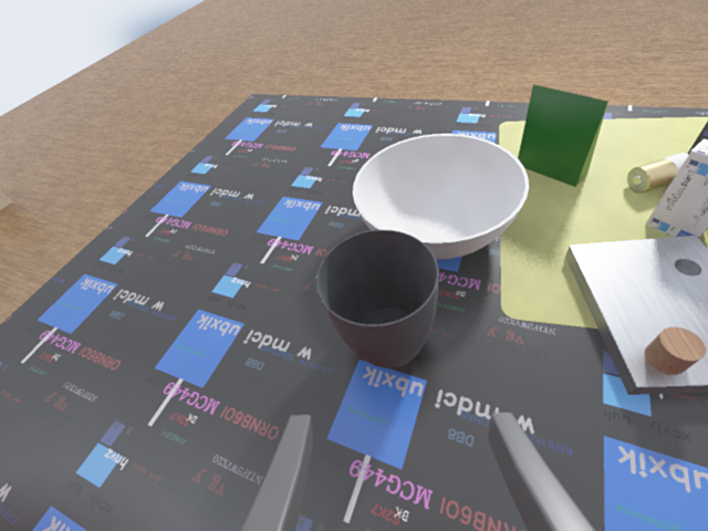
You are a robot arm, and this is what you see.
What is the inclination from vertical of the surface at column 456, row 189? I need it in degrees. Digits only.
49
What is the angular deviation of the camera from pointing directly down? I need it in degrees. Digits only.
41
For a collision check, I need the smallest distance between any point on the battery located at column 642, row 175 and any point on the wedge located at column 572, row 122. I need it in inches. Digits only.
1.7
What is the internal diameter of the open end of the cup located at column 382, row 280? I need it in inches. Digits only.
3.8
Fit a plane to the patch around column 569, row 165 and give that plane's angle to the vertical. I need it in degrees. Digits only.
0
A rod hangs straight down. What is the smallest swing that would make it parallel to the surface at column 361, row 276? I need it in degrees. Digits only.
6
